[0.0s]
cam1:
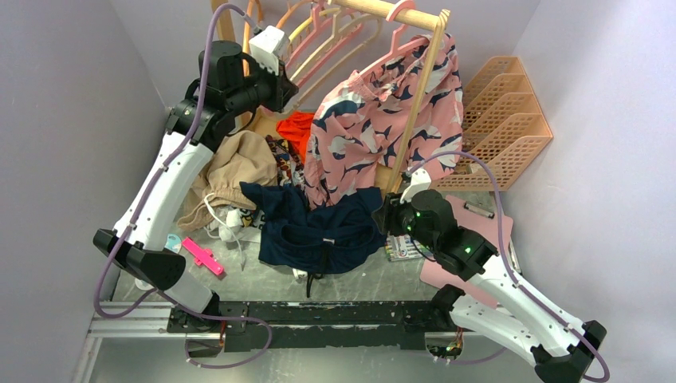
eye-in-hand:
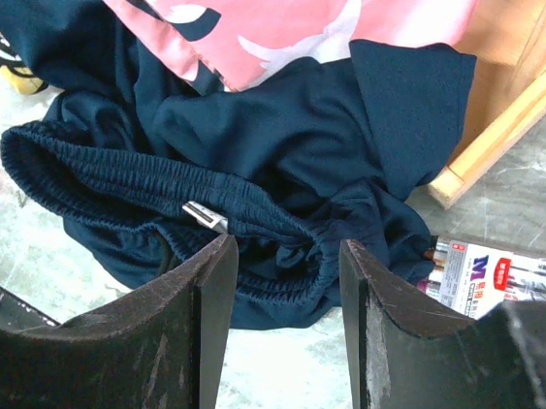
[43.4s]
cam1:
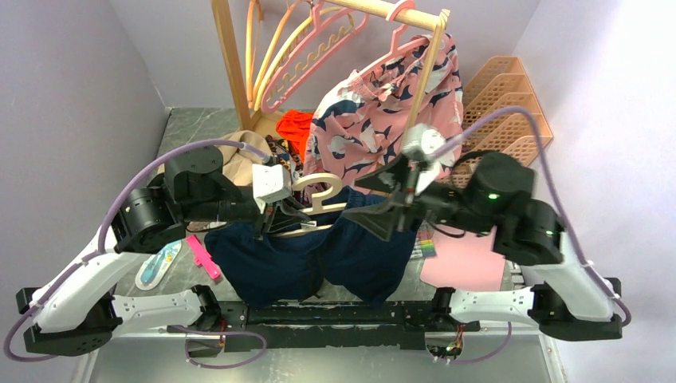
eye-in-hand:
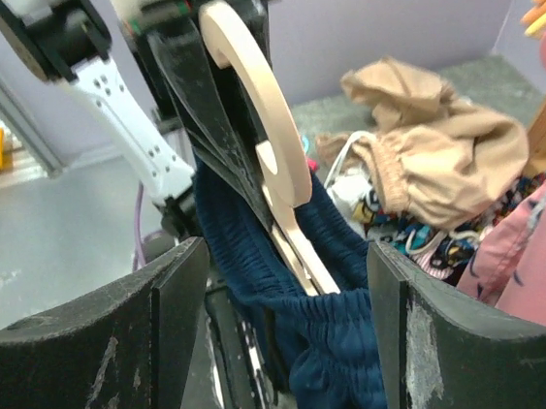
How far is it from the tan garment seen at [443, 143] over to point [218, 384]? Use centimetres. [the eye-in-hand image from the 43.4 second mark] 47.5 cm
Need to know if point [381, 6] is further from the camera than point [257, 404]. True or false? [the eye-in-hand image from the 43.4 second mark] True
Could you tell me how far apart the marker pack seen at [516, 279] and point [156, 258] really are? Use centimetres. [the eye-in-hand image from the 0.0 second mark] 27.3 cm
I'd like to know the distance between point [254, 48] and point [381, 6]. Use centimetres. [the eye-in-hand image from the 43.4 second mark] 77.0 cm
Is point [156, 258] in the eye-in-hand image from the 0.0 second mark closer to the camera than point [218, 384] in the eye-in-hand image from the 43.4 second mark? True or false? True
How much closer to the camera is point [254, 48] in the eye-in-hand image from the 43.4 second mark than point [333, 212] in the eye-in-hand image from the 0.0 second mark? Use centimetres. 14.3 cm
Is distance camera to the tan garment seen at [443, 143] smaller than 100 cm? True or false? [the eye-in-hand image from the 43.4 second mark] True
